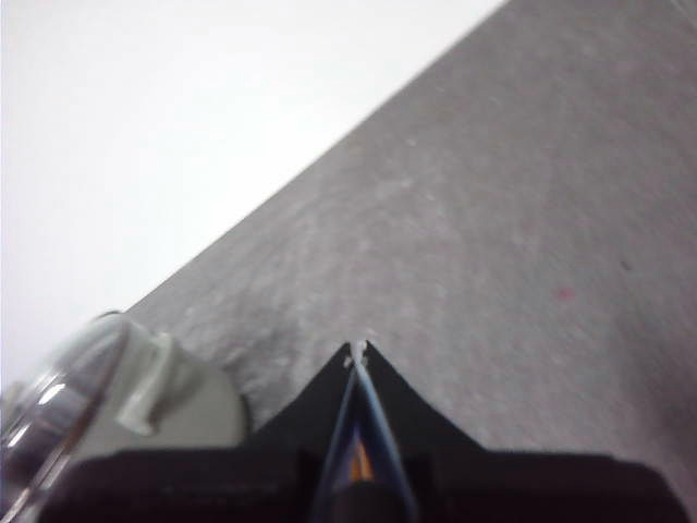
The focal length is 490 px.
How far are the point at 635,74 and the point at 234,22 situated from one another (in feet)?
1.740

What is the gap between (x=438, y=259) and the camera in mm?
403

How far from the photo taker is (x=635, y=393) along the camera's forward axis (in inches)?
9.18

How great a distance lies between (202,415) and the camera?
1.198ft

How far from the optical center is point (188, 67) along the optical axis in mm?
728

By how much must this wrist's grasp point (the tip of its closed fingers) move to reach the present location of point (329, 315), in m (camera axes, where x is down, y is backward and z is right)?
(0.027, -0.331, -0.026)

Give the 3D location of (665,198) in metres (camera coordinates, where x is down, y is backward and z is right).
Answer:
(-0.036, -0.290, 0.181)

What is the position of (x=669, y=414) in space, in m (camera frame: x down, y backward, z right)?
(0.068, -0.218, 0.138)

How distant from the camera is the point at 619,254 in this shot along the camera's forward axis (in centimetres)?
28.8

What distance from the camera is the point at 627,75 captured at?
38.8 cm

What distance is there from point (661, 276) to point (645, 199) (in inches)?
2.41

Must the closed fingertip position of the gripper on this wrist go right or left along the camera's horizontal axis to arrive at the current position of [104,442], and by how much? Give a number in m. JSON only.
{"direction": "left", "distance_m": 0.158}

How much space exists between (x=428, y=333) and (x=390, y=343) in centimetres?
3.6

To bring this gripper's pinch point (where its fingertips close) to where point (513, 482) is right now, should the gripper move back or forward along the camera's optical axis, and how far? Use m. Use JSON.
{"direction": "back", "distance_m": 0.080}

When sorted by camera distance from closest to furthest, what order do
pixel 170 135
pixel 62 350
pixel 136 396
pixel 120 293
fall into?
pixel 136 396
pixel 62 350
pixel 170 135
pixel 120 293

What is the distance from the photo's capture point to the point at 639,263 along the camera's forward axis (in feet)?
0.901

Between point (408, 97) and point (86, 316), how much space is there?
0.796m

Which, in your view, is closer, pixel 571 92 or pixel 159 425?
pixel 159 425

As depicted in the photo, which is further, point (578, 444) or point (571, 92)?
point (571, 92)

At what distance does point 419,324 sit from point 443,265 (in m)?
0.055

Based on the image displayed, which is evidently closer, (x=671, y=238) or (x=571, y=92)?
(x=671, y=238)

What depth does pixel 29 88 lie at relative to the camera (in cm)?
74.8

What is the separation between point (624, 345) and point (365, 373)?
196mm

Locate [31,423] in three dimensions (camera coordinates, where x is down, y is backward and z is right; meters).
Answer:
(0.149, -0.448, -0.297)

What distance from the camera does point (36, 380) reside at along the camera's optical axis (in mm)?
459

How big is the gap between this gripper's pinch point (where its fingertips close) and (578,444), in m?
0.160

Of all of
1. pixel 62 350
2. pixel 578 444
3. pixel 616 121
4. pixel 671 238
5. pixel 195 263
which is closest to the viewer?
pixel 578 444
